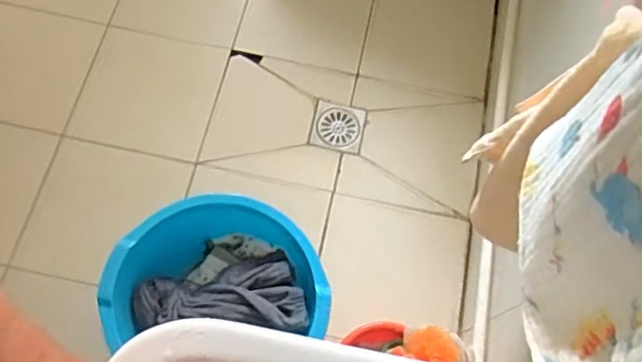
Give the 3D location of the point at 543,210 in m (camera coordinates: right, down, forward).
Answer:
(0.180, 0.024, 0.486)

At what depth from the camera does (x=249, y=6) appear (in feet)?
4.853

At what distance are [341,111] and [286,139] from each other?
5.63 inches

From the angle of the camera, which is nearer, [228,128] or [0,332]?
[0,332]

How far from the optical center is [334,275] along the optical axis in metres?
1.219

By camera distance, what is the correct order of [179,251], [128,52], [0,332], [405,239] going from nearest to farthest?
[0,332] → [179,251] → [405,239] → [128,52]

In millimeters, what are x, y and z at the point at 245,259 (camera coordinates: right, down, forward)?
(-144, 151, 1156)

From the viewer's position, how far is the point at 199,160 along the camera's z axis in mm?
1294

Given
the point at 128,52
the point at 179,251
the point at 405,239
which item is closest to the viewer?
the point at 179,251

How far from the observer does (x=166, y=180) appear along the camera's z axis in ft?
4.171

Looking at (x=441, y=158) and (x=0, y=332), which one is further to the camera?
(x=441, y=158)

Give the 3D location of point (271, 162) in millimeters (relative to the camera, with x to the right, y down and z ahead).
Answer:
(-108, -39, 1305)

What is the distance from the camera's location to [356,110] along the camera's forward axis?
136.2 centimetres

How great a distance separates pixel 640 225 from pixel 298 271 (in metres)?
0.769

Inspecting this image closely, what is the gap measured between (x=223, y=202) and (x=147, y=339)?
689 mm

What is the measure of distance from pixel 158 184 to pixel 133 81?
275 mm

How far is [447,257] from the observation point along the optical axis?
124.2 cm

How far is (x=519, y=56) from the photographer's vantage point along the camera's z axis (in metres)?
1.309

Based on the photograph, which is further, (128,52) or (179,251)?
(128,52)

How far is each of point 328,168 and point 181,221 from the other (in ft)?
1.182

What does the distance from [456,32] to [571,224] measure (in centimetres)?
108.5

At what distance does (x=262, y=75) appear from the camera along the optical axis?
4.545 ft

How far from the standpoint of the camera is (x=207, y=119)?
1.333 metres
